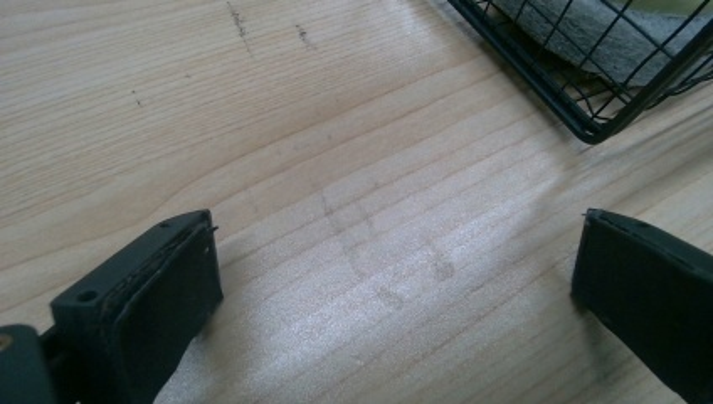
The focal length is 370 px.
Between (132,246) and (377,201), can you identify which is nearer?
(132,246)

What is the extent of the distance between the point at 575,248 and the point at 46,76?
190mm

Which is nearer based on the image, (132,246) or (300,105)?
(132,246)

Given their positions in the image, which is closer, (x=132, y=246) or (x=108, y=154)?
(x=132, y=246)

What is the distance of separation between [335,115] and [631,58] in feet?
0.300

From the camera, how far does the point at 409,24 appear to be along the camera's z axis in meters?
0.145

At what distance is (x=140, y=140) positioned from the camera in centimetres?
12.1

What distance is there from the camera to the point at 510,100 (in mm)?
126

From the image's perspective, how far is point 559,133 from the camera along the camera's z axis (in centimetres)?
11.9

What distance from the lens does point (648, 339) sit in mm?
68

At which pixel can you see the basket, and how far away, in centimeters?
(589, 127), 11.0 centimeters

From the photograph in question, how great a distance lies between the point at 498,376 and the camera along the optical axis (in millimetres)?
88

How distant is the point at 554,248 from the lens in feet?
0.334

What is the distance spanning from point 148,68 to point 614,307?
6.38 inches

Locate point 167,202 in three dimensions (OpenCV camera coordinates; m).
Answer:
(-0.058, 0.000, 0.111)

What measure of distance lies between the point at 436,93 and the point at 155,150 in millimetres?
97

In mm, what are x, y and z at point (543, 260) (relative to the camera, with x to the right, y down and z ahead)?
(52, 16, 101)

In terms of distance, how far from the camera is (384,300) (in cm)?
9.6
